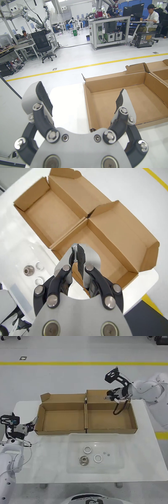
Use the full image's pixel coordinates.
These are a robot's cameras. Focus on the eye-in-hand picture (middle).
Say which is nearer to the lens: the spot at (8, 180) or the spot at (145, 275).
the spot at (145, 275)
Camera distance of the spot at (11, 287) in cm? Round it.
39 cm
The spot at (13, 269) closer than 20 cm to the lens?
no
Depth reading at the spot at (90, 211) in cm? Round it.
34 cm
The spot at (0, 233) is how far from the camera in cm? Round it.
41 cm
